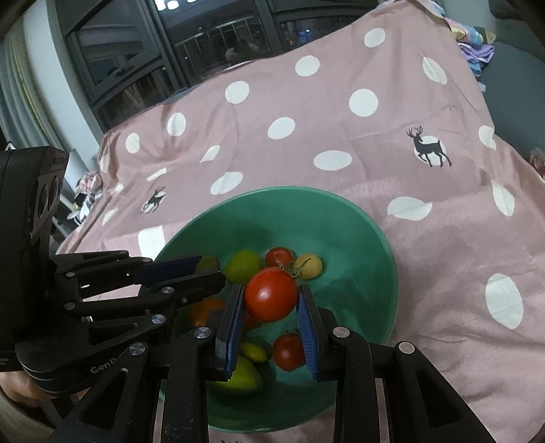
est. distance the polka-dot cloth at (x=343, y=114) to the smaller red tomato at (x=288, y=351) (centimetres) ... 47
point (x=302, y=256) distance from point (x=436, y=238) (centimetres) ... 16
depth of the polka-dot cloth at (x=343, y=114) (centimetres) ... 44
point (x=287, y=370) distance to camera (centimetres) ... 14
